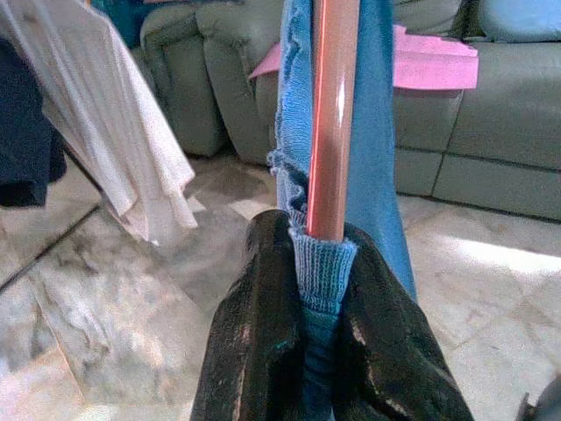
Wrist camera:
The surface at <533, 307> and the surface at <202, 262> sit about 35 in from each other.
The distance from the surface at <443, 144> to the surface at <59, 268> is 46 in.
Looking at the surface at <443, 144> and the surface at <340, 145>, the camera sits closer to the surface at <340, 145>.
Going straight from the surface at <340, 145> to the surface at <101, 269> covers 45 in.
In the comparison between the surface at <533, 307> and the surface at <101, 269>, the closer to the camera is the surface at <533, 307>.
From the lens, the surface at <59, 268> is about 42 in away.
